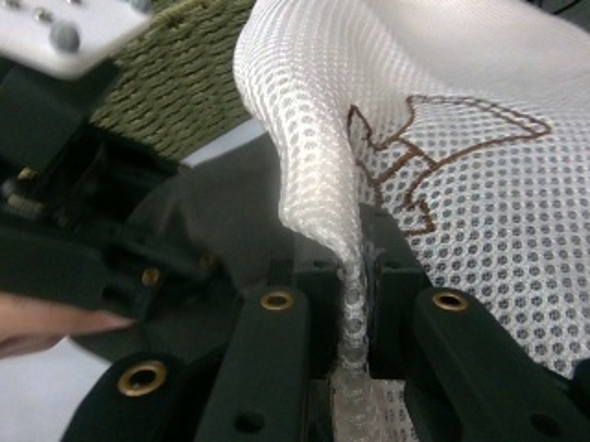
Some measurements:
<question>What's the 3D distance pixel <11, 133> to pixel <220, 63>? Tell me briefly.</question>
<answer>Somewhere around 21.6 cm.</answer>
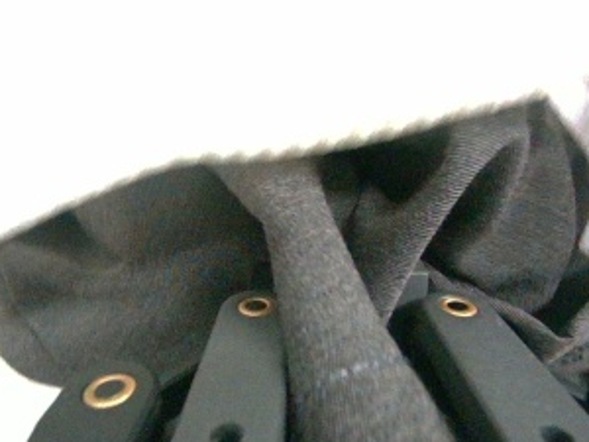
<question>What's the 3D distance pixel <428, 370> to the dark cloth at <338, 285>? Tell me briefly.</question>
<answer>Somewhere around 2.1 cm.</answer>
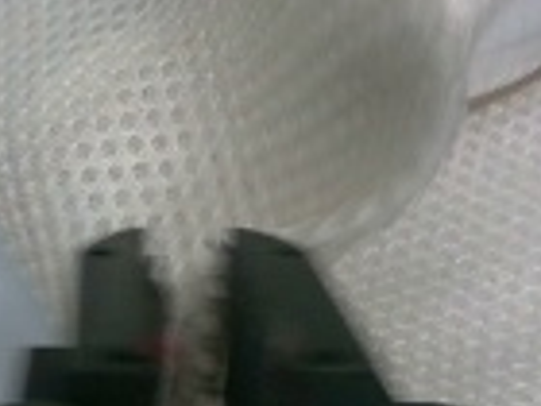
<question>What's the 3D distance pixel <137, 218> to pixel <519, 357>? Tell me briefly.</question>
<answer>Somewhere around 6.7 cm.</answer>
